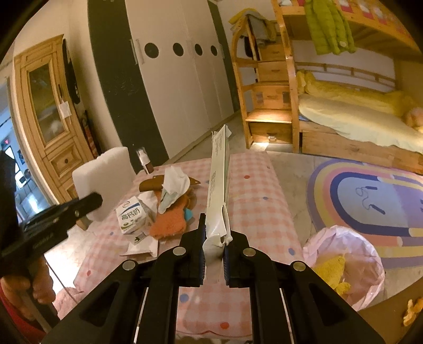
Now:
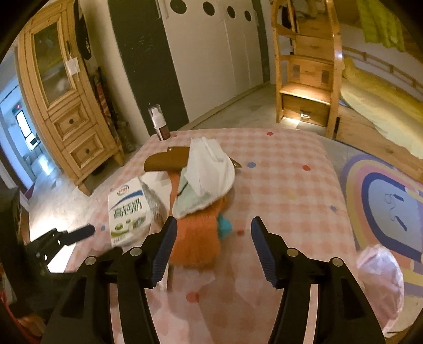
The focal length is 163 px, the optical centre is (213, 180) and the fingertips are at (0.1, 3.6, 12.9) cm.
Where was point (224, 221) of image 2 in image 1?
[187, 211]
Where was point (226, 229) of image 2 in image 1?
[188, 215]
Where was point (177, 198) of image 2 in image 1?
[161, 203]
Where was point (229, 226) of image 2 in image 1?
[191, 214]
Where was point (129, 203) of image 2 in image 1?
[131, 211]
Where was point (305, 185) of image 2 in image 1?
[245, 187]
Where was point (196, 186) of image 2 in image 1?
[169, 189]
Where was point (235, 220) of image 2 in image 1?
[197, 214]
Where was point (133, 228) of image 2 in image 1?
[135, 222]
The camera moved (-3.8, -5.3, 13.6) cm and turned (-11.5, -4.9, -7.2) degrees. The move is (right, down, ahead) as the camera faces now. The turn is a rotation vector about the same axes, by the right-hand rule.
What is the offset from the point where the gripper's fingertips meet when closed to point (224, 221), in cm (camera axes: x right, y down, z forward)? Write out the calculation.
In image 1: (187, 211)
Lens distortion: small
Without the rotation = (187, 211) rotated by (11.5, 4.9, 7.2) degrees = (200, 175)
Shift in y = 175 - 221 = -46 px
Pixels from centre = 175 - 180 = -5 px
Depth = (focal length · move down - pixels from centre · move ahead) / shift = (163 · (-5.3) - (-5) · 13.6) / (-46) = (-863.9 - (-68)) / (-46) = -795.9 / (-46) = 17.3 cm
Right of the camera ≈ 1.1 cm
Down from the camera ≈ 4.5 cm
Offset = (right, down, depth) - fingertips = (1.1, 4.5, 17.3) - (0.1, 3.6, 12.9) = (1.0, 0.9, 4.4) cm
Between the fingers? no
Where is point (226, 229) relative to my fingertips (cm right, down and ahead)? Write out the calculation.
In image 1: (188, 215)
Lens distortion: small
Without the rotation = (188, 215) rotated by (11.5, 4.9, 7.2) degrees = (200, 179)
Shift in y = 179 - 229 = -50 px
Pixels from centre = 179 - 180 = -1 px
Depth = (focal length · move down - pixels from centre · move ahead) / shift = (163 · (-5.3) - (-1) · 13.6) / (-50) = (-863.9 - (-13.6)) / (-50) = -850.3 / (-50) = 17.0 cm
Right of the camera ≈ 1.3 cm
Down from the camera ≈ 5.3 cm
Offset = (right, down, depth) - fingertips = (1.3, 5.3, 17.0) - (0.1, 3.6, 12.9) = (1.2, 1.7, 4.1) cm
Between the fingers? no
